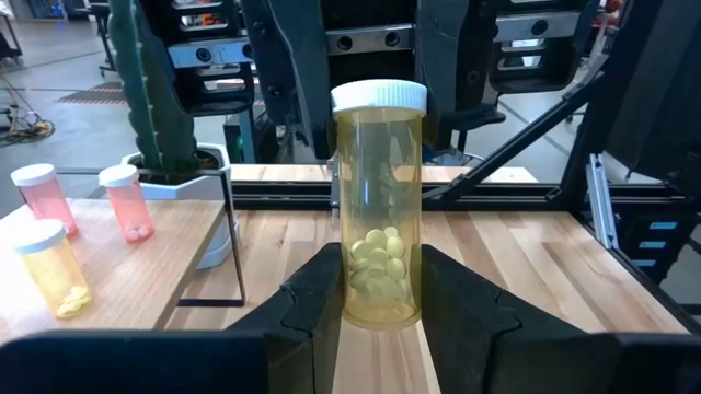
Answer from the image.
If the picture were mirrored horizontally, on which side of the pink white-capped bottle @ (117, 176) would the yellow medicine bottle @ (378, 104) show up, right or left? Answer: left
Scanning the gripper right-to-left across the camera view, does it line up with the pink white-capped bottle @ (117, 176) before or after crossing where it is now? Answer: after
